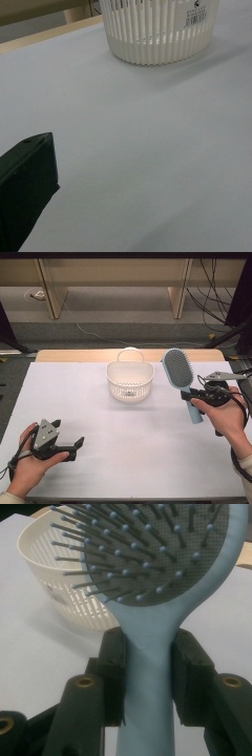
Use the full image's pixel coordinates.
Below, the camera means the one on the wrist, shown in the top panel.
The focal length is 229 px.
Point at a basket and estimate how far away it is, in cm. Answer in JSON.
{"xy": [159, 32], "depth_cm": 26.3}
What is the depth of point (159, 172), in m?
0.182
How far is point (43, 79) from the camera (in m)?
0.289
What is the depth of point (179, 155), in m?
0.193
